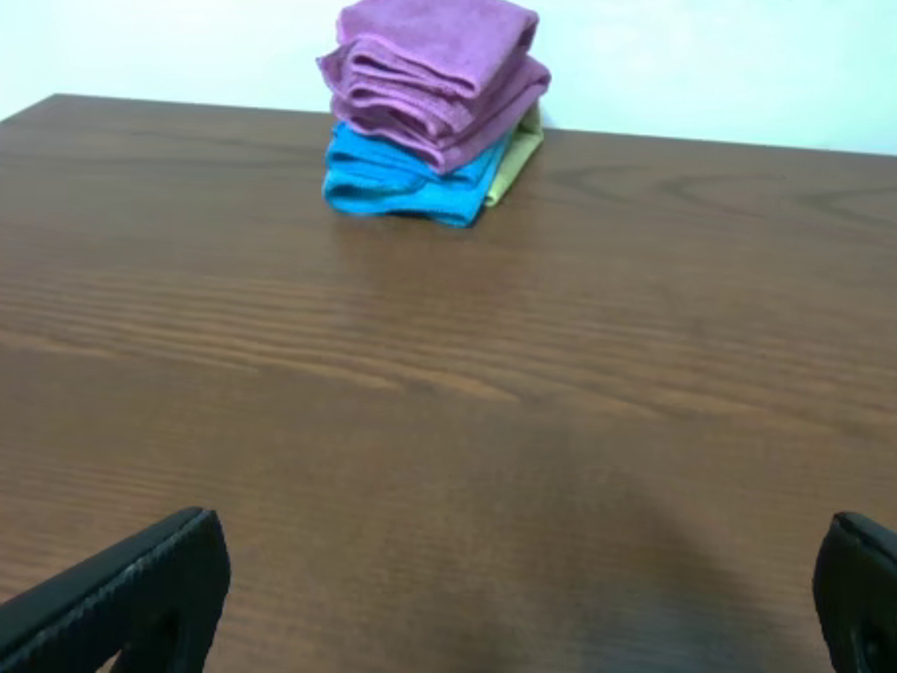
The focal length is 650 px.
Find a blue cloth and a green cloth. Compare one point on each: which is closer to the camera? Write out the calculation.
Blue cloth: pixel (382, 183), depth ≈ 45.2 cm
Green cloth: pixel (505, 175), depth ≈ 50.2 cm
Comparison: 45.2 < 50.2
Closer: blue cloth
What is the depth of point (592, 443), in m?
0.309
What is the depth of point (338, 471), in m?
0.293
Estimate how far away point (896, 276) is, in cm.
42.6
